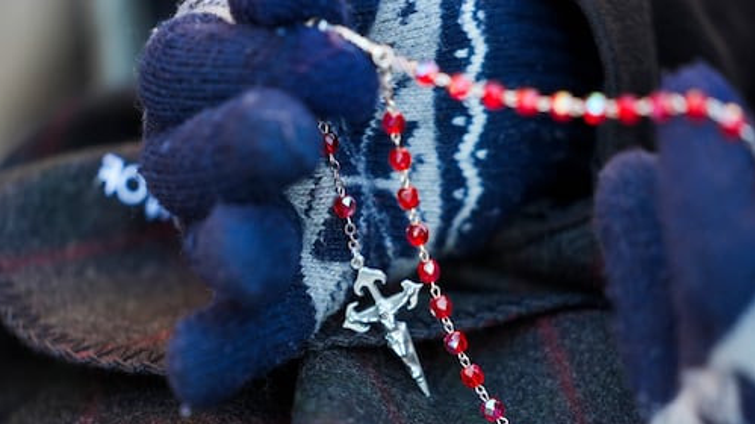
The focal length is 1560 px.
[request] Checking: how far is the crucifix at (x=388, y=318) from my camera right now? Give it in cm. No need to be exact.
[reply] 42cm
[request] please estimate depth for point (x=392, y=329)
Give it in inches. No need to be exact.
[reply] 17in
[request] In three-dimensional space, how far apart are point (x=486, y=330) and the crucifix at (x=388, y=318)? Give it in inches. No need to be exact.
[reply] 2in
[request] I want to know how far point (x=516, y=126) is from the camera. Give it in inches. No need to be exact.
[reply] 18in
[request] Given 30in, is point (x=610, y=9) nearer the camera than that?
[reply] yes
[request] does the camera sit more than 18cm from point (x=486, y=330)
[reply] yes
